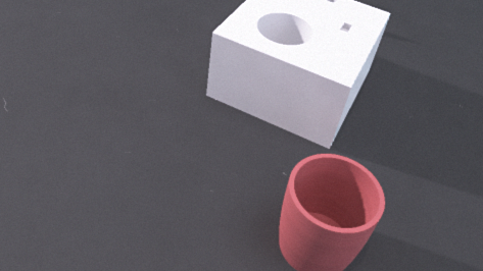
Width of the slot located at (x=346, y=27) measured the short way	0.6 centimetres
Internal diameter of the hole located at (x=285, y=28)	3.6 centimetres
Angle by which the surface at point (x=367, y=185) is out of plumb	1°
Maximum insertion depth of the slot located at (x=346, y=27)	0.5 centimetres
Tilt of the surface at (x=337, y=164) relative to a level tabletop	89°
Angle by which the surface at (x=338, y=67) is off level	0°
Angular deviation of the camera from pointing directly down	44°
